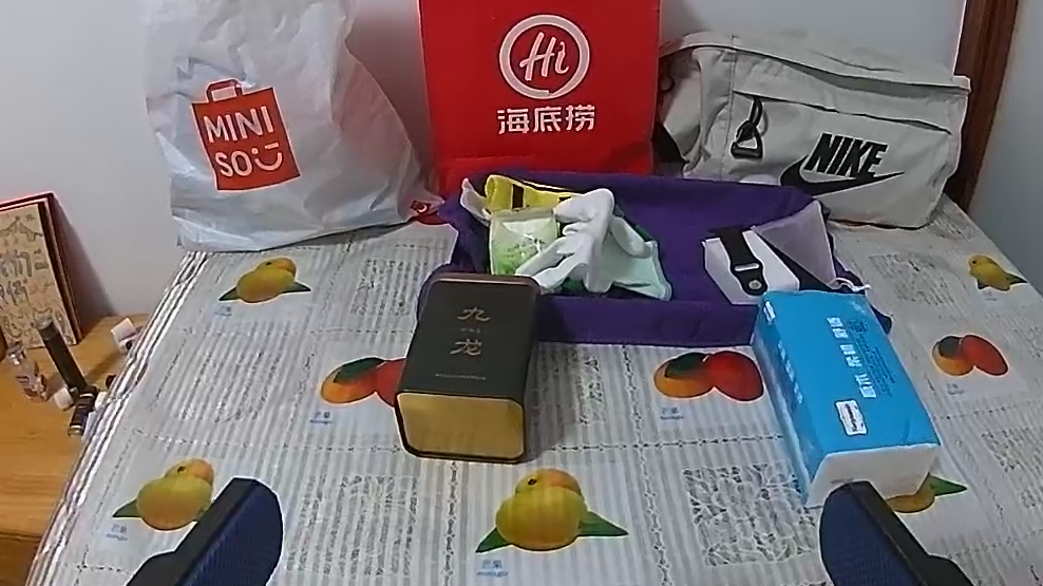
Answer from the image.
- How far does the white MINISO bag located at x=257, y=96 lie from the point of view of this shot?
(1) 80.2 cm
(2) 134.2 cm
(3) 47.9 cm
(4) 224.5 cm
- (3) 47.9 cm
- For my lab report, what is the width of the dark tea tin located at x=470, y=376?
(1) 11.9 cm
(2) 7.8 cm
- (2) 7.8 cm
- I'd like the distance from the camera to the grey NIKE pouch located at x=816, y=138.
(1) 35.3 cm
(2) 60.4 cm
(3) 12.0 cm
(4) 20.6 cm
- (2) 60.4 cm
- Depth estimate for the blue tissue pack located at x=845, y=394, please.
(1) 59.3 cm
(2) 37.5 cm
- (2) 37.5 cm
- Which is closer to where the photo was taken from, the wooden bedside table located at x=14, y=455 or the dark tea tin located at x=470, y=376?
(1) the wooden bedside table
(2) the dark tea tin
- (2) the dark tea tin
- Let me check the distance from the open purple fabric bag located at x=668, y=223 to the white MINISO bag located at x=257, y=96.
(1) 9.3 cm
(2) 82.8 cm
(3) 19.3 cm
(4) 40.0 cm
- (4) 40.0 cm
